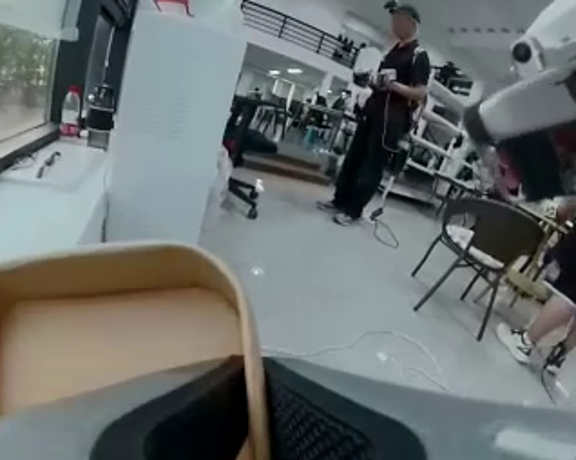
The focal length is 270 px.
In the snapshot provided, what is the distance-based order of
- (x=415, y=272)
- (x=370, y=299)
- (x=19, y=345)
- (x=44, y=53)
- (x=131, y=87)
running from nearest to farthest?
(x=19, y=345), (x=131, y=87), (x=44, y=53), (x=370, y=299), (x=415, y=272)

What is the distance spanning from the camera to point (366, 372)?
0.916 m

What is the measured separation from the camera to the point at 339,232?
2.167 metres

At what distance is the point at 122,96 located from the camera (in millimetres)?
553

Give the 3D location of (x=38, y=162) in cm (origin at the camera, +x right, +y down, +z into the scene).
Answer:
(-72.7, -20.3, 59.7)

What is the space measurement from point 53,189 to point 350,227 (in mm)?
2163

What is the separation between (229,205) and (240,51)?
4.532ft

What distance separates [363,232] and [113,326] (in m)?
2.355

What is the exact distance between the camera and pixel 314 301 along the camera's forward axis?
122.2 centimetres

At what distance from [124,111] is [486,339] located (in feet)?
6.448

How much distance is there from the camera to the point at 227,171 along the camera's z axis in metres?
1.385

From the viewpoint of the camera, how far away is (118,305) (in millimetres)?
127

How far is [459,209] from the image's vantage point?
52.72 inches

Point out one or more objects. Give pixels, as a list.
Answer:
- person [384,113]

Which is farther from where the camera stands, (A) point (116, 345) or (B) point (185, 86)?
(B) point (185, 86)

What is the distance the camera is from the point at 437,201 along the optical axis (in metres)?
4.413

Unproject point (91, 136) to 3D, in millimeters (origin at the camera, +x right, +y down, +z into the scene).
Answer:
(-740, -361, 848)

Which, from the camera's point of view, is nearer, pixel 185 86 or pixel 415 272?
pixel 185 86
